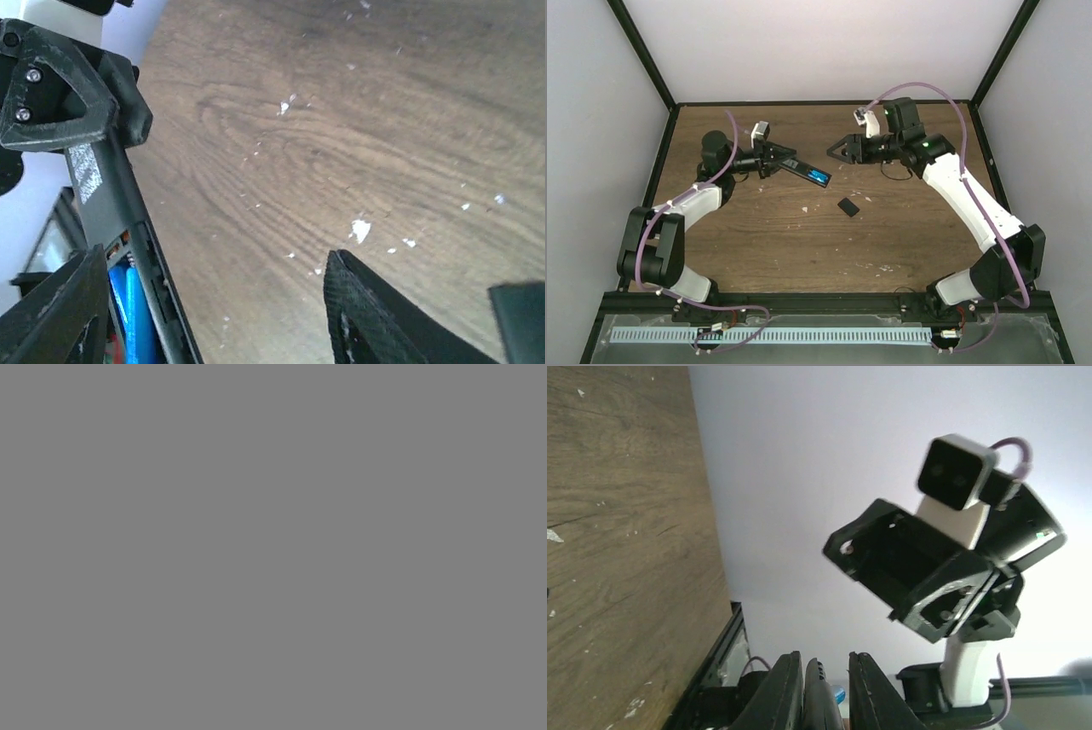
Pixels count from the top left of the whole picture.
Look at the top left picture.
**Are you pointing at the blue batteries at (129,322) closely enough that the miss is under 3cm? Answer yes or no.**
No

**How far forward is the blue batteries at (129,322), measured from the fingertips along where the gripper points in cm?**
2.9cm

